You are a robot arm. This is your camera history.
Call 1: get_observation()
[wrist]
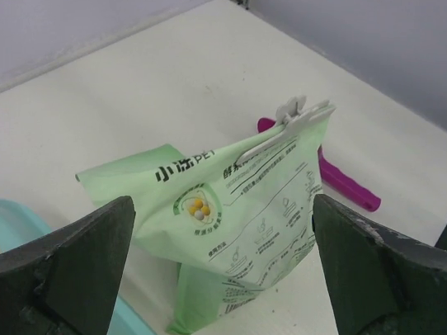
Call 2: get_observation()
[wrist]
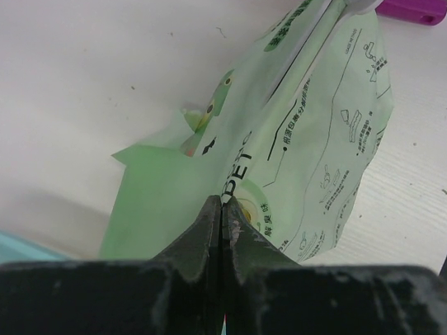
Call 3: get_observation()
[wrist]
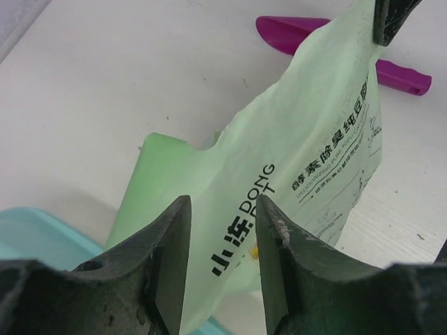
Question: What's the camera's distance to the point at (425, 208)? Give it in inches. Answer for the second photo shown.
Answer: 12.5 inches

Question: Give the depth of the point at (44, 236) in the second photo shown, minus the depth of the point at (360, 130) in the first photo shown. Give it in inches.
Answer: -9.0 inches

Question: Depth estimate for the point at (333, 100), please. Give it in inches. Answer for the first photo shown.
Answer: 25.2 inches

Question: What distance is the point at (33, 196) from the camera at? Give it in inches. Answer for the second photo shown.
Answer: 14.9 inches

